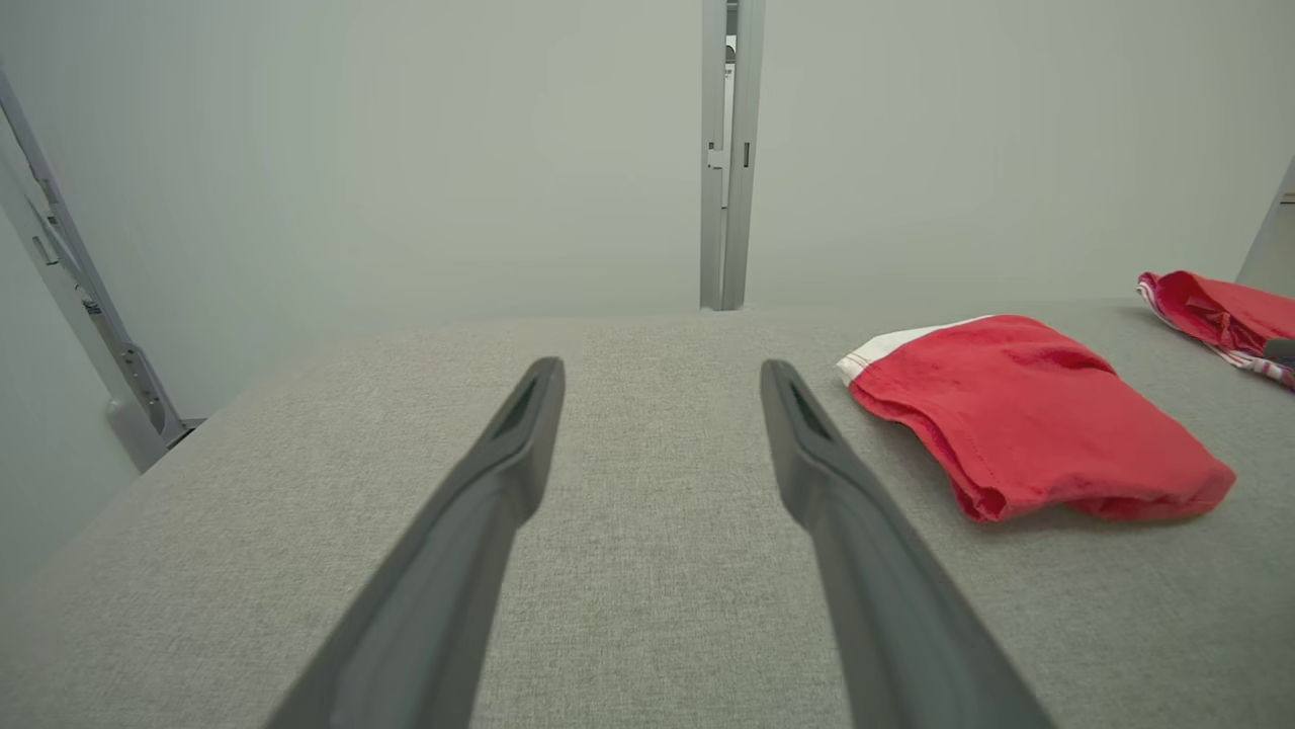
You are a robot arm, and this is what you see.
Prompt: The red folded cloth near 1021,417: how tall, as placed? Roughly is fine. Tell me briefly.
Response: The red folded cloth near 1021,417 stands 0.05 m high.

